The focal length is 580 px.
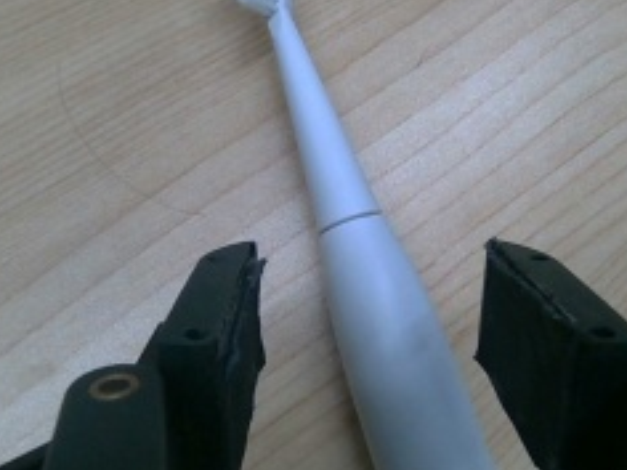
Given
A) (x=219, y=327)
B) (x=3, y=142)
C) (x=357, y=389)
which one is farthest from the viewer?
(x=3, y=142)

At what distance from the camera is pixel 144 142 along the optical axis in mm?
152

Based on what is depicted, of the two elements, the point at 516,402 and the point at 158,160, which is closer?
the point at 516,402

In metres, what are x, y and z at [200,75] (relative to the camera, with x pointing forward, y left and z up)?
(0.157, 0.031, 0.043)

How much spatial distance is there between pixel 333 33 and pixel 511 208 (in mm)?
68

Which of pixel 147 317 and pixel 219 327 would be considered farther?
pixel 147 317

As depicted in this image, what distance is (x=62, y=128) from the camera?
152 millimetres

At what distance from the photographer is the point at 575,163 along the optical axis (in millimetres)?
155

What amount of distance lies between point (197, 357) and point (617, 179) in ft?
0.428

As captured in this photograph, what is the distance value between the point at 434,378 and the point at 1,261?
0.110m

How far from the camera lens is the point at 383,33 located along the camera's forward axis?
0.531 ft

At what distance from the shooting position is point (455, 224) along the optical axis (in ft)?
0.494

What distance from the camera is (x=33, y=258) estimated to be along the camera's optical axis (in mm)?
145

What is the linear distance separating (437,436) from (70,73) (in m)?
0.131

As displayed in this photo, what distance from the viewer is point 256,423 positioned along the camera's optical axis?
0.452 feet

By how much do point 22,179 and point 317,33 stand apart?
88 millimetres

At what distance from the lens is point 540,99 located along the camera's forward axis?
0.522ft

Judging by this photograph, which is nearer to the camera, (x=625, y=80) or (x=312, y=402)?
(x=312, y=402)

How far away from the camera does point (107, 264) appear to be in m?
0.145

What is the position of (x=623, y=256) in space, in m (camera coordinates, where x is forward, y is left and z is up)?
(0.150, -0.081, -0.006)

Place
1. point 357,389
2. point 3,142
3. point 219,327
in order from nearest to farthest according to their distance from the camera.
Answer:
point 219,327, point 357,389, point 3,142

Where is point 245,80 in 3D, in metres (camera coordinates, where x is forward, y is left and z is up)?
(0.157, 0.018, 0.041)

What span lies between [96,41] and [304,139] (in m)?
0.065
